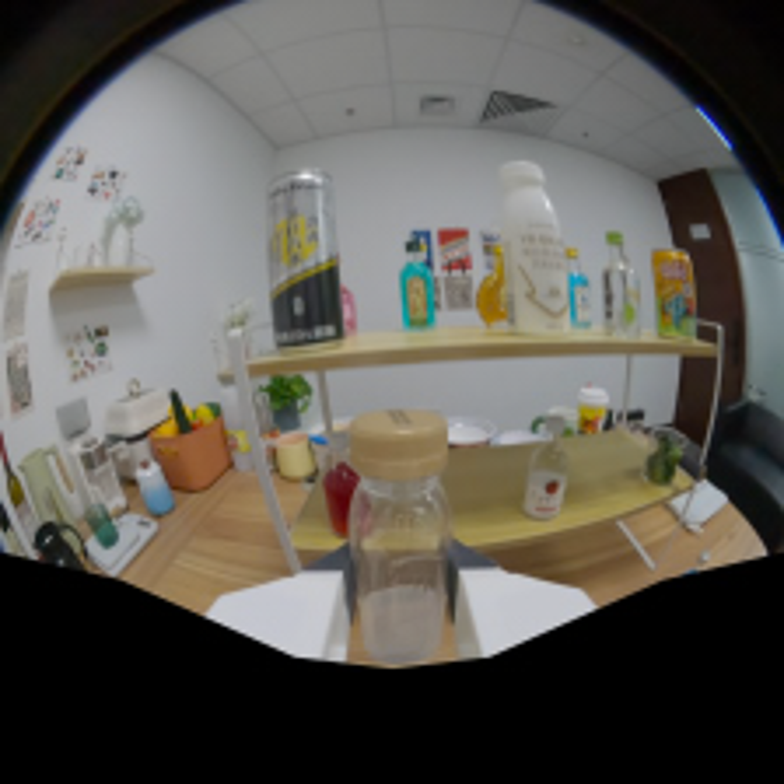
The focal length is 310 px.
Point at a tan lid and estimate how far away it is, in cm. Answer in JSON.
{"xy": [397, 446], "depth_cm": 9.0}
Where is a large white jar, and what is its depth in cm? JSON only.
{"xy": [537, 292], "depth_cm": 19.4}
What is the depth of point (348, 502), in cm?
24.7
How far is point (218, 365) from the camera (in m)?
1.275
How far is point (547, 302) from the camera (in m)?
0.194
